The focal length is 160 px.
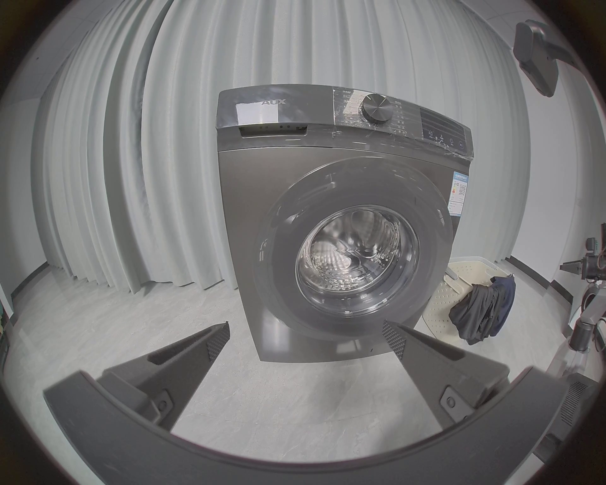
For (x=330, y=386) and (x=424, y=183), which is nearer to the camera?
(x=424, y=183)

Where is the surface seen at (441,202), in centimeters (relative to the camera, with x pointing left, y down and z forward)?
(-28.3, -8.1, 26.9)

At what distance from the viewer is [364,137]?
0.254 m

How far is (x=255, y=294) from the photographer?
0.394 m

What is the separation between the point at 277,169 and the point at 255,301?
12.58 inches

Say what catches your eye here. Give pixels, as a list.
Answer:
- washing machine (341, 215)

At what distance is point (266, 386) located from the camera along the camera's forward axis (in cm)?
46.3

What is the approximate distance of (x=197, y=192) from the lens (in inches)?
30.09

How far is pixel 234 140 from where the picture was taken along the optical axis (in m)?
0.254

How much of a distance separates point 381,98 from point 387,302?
46.7 cm

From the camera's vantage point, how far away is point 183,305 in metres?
0.793

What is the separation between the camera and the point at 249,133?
25.0 centimetres

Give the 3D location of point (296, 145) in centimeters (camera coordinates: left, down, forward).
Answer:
(1.1, -16.9, 26.2)

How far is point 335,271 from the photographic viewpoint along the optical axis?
0.455 meters

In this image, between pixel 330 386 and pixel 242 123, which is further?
pixel 330 386

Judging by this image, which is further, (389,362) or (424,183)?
(389,362)

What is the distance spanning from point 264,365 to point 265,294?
1.355 ft

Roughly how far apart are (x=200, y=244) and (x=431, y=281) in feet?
3.444
